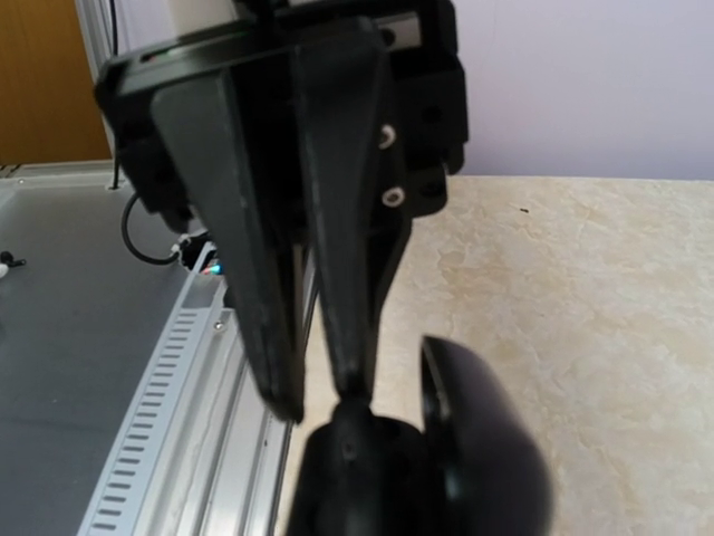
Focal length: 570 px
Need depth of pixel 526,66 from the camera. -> Around 26.7 in.
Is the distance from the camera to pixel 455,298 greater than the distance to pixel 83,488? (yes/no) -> Yes.
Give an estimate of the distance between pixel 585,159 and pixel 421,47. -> Around 26.5 in.
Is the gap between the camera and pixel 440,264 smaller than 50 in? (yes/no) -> Yes.
